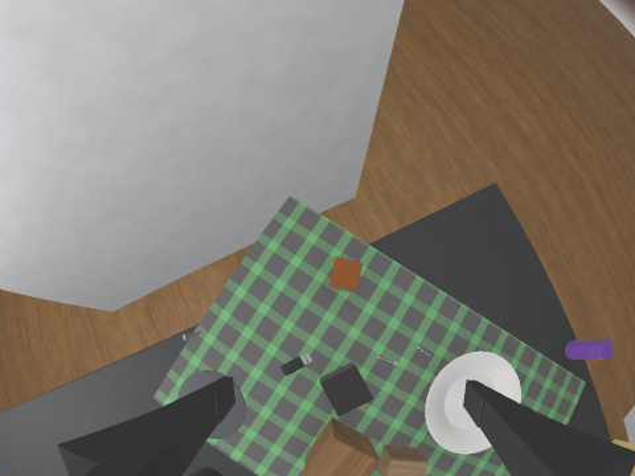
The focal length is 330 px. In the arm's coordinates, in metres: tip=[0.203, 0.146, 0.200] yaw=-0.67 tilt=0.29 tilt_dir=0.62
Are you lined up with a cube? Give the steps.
Cube: pixel (345, 389)
Going straight down, the gripper lands at: (331, 351)
Offset right in the image ≈ 0.017 m
Offset up in the image ≈ -0.042 m
Image right, in the arm's axes = (cos(yaw), sin(yaw)) = (cos(-0.67), sin(-0.67)) = (0.784, -0.621)
Image up, in the arm's axes = (-sin(yaw), cos(yaw)) = (0.621, 0.784)
Move = offset right × image right + offset up × image up = 0.017 × (0.784, -0.621) + (-0.042) × (0.621, 0.784) = (-0.013, -0.043) m
Goal = tip + move = (0.203, 0.146) + (-0.013, -0.043) = (0.190, 0.103) m
Length of the move = √((-0.013)² + (-0.043)²) = 0.045 m
Lined up (within 0.02 m)? 0.045 ≥ 0.02, so no
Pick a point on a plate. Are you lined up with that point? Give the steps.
Plate: pixel (450, 398)
Going straight down, the gripper lands at: (331, 351)
Offset right in the image ≈ 0.162 m
Offset up in the image ≈ -0.071 m
Image right, in the arm's axes = (cos(yaw), sin(yaw)) = (cos(-0.67), sin(-0.67)) = (0.784, -0.621)
Image up, in the arm's axes = (-sin(yaw), cos(yaw)) = (0.621, 0.784)
Move = offset right × image right + offset up × image up = 0.162 × (0.784, -0.621) + (-0.071) × (0.621, 0.784) = (0.083, -0.156) m
Goal = tip + move = (0.203, 0.146) + (0.083, -0.156) = (0.286, -0.010) m
Length of the move = √(0.083² + (-0.156)²) = 0.177 m
Lined up (within 0.02 m)? 0.177 ≥ 0.02, so no
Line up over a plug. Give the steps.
Plug: pixel (295, 364)
Going straight down, the gripper lands at: (331, 351)
Offset right in the image ≈ -0.045 m
Offset up in the image ≈ -0.018 m
Image right, in the arm's axes = (cos(yaw), sin(yaw)) = (cos(-0.67), sin(-0.67)) = (0.784, -0.621)
Image up, in the arm's axes = (-sin(yaw), cos(yaw)) = (0.621, 0.784)
Move = offset right × image right + offset up × image up = -0.045 × (0.784, -0.621) + (-0.018) × (0.621, 0.784) = (-0.046, 0.014) m
Goal = tip + move = (0.203, 0.146) + (-0.046, 0.014) = (0.157, 0.160) m
Length of the move = √((-0.046)² + 0.014²) = 0.048 m
Lined up before moving (within 0.02 m)? 0.048 ≥ 0.02, so no
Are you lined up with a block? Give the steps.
Block: pixel (340, 452)
Going straight down, the gripper lands at: (331, 351)
Offset right in the image ≈ 0.008 m
Offset up in the image ≈ -0.106 m
Image right, in the arm's axes = (cos(yaw), sin(yaw)) = (cos(-0.67), sin(-0.67)) = (0.784, -0.621)
Image up, in the arm's axes = (-sin(yaw), cos(yaw)) = (0.621, 0.784)
Move = offset right × image right + offset up × image up = 0.008 × (0.784, -0.621) + (-0.106) × (0.621, 0.784) = (-0.060, -0.088) m
Goal = tip + move = (0.203, 0.146) + (-0.060, -0.088) = (0.143, 0.058) m
Length of the move = √((-0.060)² + (-0.088)²) = 0.107 m
Lined up (within 0.02 m)? 0.107 ≥ 0.02, so no
